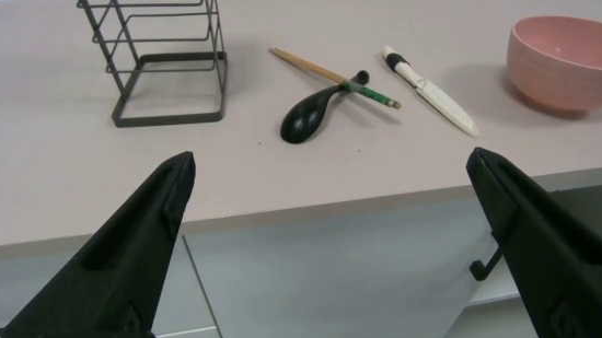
Question: Find the distance between the spoon near (312, 112) and the knife near (436, 90). No need to be exact.
Answer: Roughly 17 centimetres.

Question: the depth at pixel (222, 200)? No need to be exact.
Answer: Roughly 31 centimetres.

Question: What's the camera's distance to the spoon near (312, 112)? No need to be exact.
Answer: Roughly 37 centimetres.

Question: pixel (527, 275) or pixel (322, 289) nearer to camera
Answer: Pixel (527, 275).

Question: What is the distance between the camera and the knife near (436, 90)? No need to be exact.
Answer: Roughly 43 centimetres.

Question: How far apart are pixel (564, 234) and pixel (486, 162) in real space, point to point? No need to be exact.
Answer: Roughly 3 centimetres.

